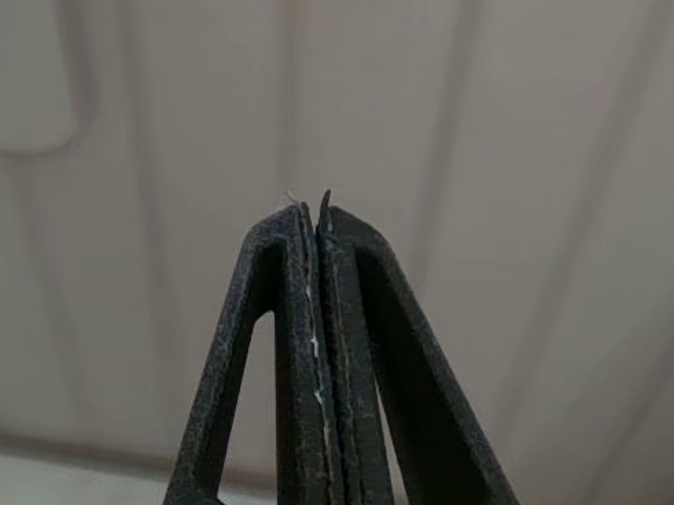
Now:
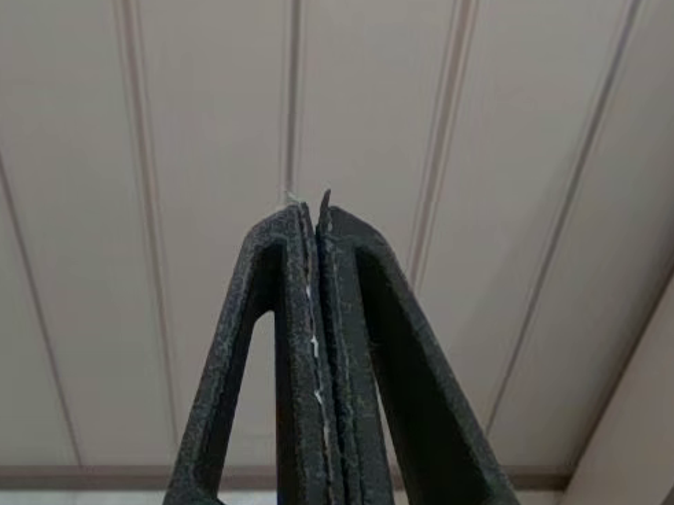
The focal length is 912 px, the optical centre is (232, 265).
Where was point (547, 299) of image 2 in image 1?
[671, 379]
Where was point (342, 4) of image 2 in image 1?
[504, 79]
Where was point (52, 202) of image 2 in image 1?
[191, 223]
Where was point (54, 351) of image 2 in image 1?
[171, 355]
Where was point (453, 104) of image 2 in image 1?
[603, 185]
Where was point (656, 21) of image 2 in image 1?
out of view
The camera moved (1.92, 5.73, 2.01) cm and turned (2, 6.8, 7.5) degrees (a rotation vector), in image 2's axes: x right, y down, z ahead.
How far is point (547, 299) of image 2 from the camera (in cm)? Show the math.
In image 1: (671, 379)
Lens distortion: small
With the camera's turn undone = (671, 379) rotated by (-2, -6.8, -7.5) degrees = (558, 356)
Disparity in y = 356 - 299 = 57 px
Pixels from centre = 356 - 265 = 91 px
Depth = (focal length * move down - pixels from centre * move ahead) / disparity = (912 * 5.73 - 91 * 2.01) / 57 = (5225.76 - 182.91) / 57 = 5042.85 / 57 = 88.5 cm
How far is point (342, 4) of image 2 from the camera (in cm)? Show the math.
In image 1: (504, 79)
Lens distortion: small
With the camera's turn undone = (504, 79) rotated by (-2, -6.8, -7.5) degrees = (365, 90)
Disparity in y = 90 - 4 = 86 px
Pixels from centre = 90 - 265 = -175 px
Depth = (focal length * move down - pixels from centre * move ahead) / disparity = (912 * 5.73 - (-175) * 2.01) / 86 = (5225.76 - (-351.75)) / 86 = 5577.51 / 86 = 64.9 cm
